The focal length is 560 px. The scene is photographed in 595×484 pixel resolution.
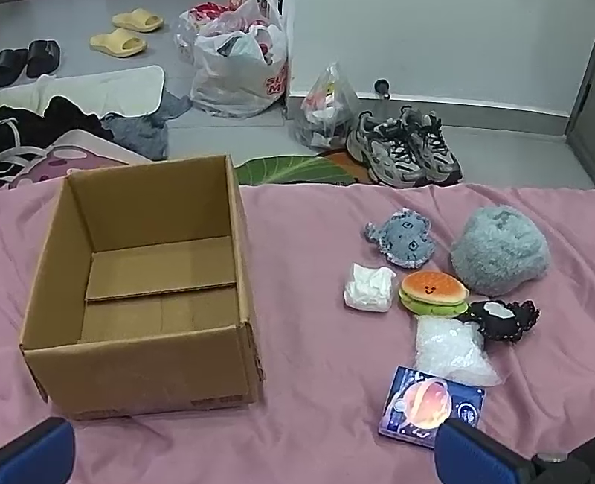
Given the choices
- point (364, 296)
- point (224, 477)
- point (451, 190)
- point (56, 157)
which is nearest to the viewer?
point (224, 477)

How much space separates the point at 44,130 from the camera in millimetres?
1297

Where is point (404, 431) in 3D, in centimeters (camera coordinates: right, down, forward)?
(7.9, 13.6, 38.0)

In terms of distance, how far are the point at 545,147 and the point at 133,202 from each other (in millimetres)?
1471

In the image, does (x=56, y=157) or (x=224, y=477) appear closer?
(x=224, y=477)

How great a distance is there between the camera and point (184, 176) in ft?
1.588

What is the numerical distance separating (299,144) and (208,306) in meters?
1.063

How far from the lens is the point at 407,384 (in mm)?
400

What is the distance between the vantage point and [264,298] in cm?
49.7

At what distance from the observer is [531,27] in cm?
142.3

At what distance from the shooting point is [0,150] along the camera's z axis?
120.9 centimetres

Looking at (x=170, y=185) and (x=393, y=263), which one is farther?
(x=393, y=263)

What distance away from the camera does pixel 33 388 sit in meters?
0.405

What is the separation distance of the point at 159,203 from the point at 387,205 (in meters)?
0.242

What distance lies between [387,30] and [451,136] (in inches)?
14.42

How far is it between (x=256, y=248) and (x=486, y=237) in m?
0.219

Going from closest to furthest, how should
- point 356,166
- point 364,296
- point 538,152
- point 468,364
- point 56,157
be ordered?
point 468,364
point 364,296
point 56,157
point 356,166
point 538,152

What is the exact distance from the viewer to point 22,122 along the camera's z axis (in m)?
1.273

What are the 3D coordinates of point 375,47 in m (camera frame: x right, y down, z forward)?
(0.224, -0.546, 1.476)

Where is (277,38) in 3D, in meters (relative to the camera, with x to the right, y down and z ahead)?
(-0.048, -0.568, 1.472)

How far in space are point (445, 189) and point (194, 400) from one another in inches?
15.22

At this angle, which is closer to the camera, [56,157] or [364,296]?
[364,296]

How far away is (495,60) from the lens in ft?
4.933
